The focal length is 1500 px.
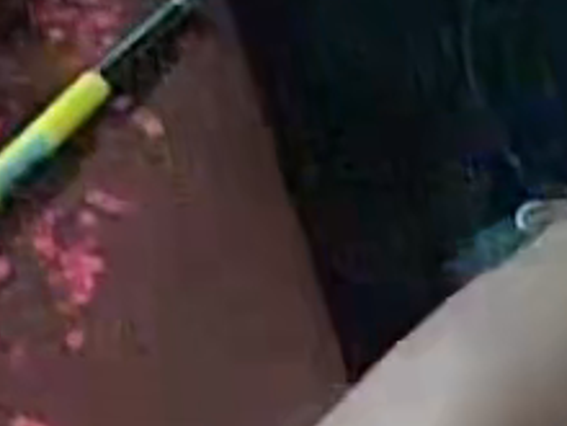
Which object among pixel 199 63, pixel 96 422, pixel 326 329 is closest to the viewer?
pixel 96 422

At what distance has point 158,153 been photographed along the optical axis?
0.44m

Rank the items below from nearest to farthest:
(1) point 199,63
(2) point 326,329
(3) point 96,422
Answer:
(3) point 96,422, (2) point 326,329, (1) point 199,63

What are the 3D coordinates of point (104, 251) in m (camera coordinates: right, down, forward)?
(-0.050, 0.011, 0.416)

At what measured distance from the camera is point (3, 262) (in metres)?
0.41

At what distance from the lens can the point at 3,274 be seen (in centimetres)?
40.9

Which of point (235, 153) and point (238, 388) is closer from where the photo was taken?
point (238, 388)

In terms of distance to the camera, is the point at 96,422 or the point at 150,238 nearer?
the point at 96,422

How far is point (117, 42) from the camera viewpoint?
47.3 centimetres

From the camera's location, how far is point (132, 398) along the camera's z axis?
38.7cm

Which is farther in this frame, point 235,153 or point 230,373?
point 235,153

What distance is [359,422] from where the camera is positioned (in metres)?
0.26

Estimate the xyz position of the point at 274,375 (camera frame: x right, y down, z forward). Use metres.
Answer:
(-0.002, 0.044, 0.401)

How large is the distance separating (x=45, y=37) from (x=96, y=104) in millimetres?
44

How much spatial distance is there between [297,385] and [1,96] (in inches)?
5.12

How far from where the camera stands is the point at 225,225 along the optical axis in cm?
43.8

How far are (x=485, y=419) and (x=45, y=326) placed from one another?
175 millimetres

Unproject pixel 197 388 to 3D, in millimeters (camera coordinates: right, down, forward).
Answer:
(-23, 46, 394)

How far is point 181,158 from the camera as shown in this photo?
17.52 inches

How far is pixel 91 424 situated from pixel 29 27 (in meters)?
0.15

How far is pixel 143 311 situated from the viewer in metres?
0.41
